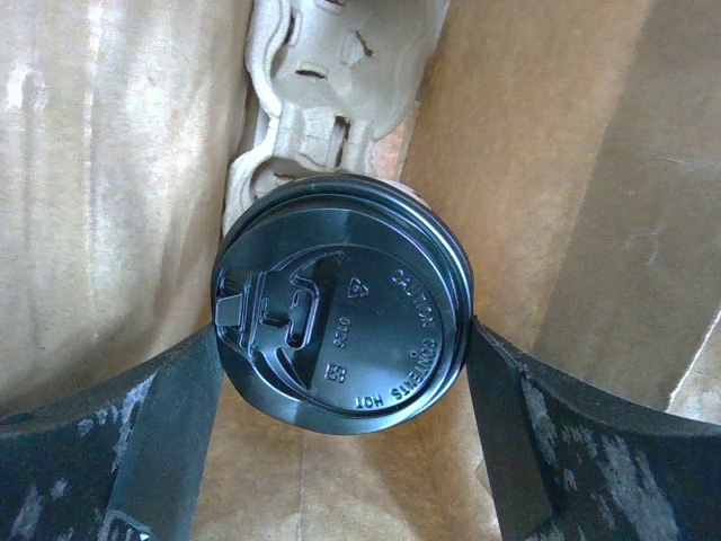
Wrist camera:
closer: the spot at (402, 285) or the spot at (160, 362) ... the spot at (160, 362)
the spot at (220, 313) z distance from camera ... 13 cm
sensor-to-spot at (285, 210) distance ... 12 cm
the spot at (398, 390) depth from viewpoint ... 13 cm
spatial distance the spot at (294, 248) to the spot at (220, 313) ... 3 cm
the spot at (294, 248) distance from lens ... 12 cm
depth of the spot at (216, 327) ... 13 cm
